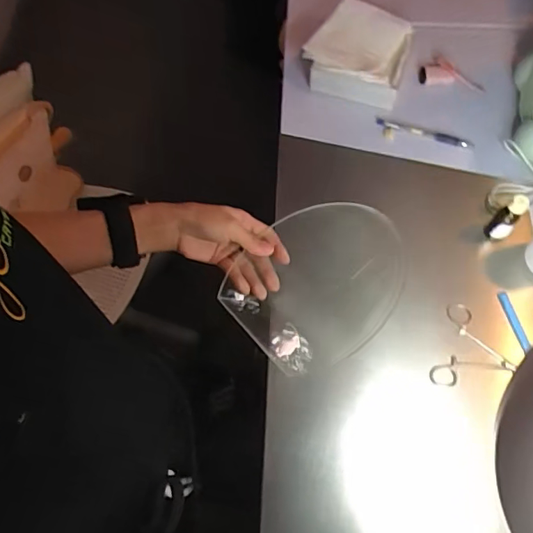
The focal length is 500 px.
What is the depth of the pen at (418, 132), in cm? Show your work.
Edges: (377, 124), (473, 146)
Actual span across the line of sight ≈ 14.0 cm
Span in pixels = sqrt((473 - 377)^2 + (146 - 124)^2) = 98 px
Distance = focal length * actual span / span in pixels = 500 * 14.0 / 98 = 71.4 cm
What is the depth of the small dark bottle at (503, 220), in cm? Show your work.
Edges: (524, 194), (490, 240)
Actual span across the line of sight ≈ 6.9 cm
Span in pixels = sqrt((524 - 490)^2 + (240 - 194)^2) = 57 px
Distance = focal length * actual span / span in pixels = 500 * 6.9 / 57 = 60.5 cm
